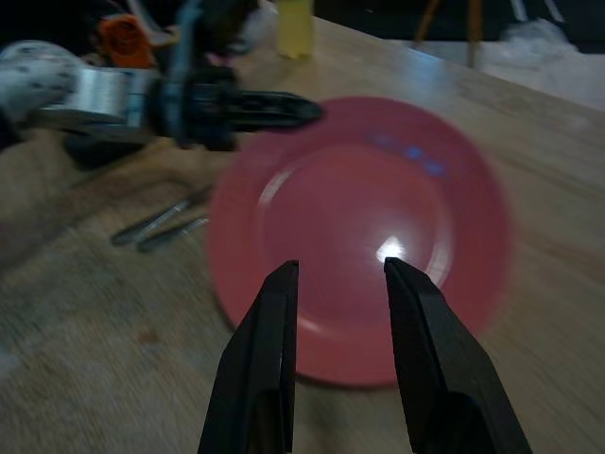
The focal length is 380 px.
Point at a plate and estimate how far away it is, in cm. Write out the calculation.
Position in the image: (359, 237)
Edge pixels: (221, 308), (497, 179)
Apparent span = √((497 - 221)² + (308 - 179)²) = 305 px
True span ≈ 22.1 cm
Distance = focal length × true span / apparent span = 380 × 22.1 / 305 = 27.5 cm
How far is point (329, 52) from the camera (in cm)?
57.7
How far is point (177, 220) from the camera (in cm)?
35.5
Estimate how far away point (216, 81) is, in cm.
28.8
